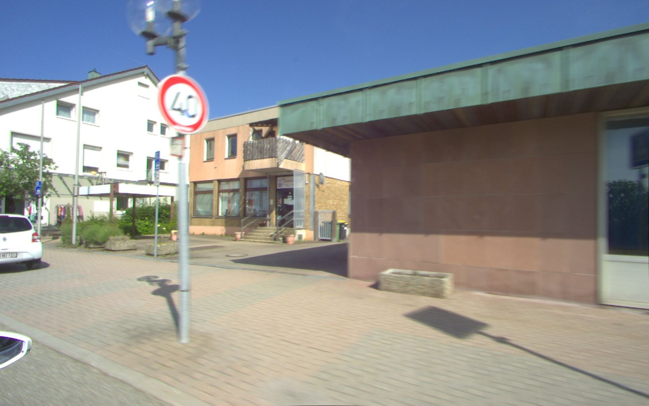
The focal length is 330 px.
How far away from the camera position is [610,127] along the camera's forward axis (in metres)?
5.24

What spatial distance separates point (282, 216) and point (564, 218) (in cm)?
1552

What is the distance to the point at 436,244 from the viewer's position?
6257 millimetres

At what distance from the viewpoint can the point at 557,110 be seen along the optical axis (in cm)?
505

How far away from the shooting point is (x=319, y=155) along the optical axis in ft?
61.1

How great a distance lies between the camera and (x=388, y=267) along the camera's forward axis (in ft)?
22.1

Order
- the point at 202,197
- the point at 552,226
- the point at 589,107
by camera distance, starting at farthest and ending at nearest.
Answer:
the point at 202,197 → the point at 552,226 → the point at 589,107

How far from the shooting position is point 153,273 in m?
8.17

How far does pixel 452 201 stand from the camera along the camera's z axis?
6132 millimetres

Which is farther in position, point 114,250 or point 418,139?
point 114,250

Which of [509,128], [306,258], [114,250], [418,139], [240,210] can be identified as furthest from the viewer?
[240,210]

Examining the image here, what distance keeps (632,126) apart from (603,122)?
64 centimetres

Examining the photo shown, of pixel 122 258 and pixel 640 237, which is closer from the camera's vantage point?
pixel 640 237

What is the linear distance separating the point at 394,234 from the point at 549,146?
2975 millimetres

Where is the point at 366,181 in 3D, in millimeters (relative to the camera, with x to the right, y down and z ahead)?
(894, -557, 7040)

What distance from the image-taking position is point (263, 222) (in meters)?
20.0

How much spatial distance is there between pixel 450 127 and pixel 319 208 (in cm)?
1297

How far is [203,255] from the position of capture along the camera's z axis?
1196 cm

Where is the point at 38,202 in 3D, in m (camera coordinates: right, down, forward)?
(-18.63, -0.40, 21.59)

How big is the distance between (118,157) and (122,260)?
1788cm

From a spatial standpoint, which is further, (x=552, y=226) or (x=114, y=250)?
(x=114, y=250)

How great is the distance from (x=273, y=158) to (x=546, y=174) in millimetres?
12870

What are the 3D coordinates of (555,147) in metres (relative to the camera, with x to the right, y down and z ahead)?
(3.70, -0.96, 5.34)
